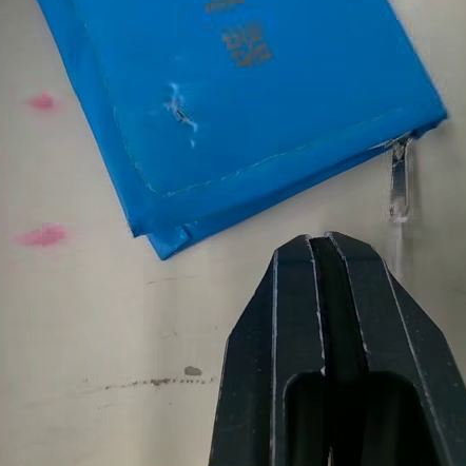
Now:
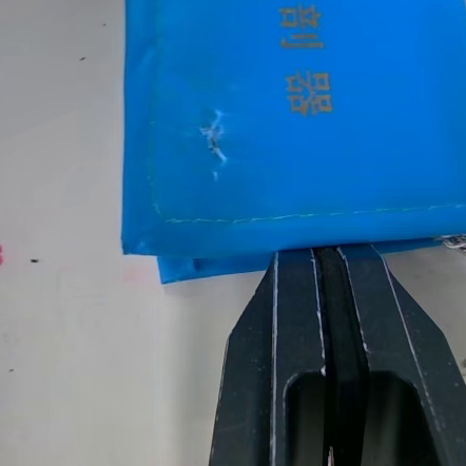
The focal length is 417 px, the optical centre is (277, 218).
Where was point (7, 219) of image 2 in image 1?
out of view
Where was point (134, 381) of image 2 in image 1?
out of view
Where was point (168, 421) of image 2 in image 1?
out of view
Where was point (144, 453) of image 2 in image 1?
out of view
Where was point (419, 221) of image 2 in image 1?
moved
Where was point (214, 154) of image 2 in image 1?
moved
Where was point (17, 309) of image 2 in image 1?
out of view
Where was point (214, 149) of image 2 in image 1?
moved
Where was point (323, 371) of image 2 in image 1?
on the gripper
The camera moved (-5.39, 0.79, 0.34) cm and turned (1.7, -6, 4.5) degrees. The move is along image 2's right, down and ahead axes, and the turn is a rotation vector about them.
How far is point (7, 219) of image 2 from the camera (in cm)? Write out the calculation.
In image 1: out of view, so can't triangulate
Estimated depth ≈ 10.6 cm
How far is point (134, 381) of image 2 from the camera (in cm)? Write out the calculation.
In image 1: out of view, so can't triangulate
Estimated depth ≈ 9.9 cm
